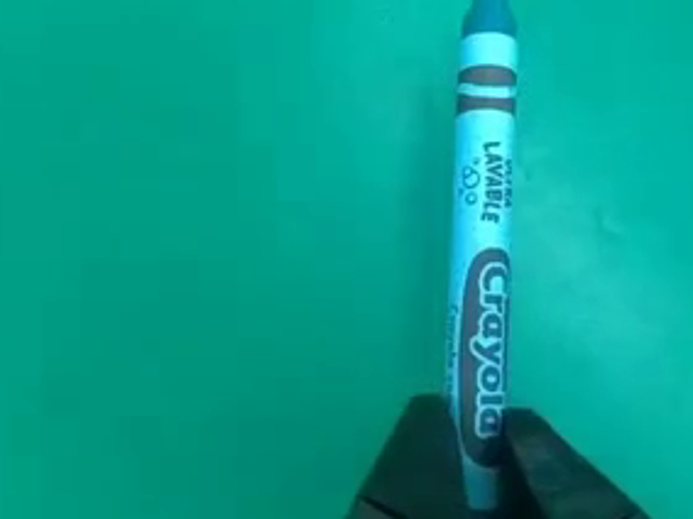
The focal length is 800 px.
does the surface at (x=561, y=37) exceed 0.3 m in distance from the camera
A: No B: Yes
A
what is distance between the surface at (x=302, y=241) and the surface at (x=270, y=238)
0.006 m
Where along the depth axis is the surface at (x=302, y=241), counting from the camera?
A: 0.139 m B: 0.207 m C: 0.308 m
A
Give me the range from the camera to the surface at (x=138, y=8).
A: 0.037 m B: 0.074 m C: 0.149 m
C
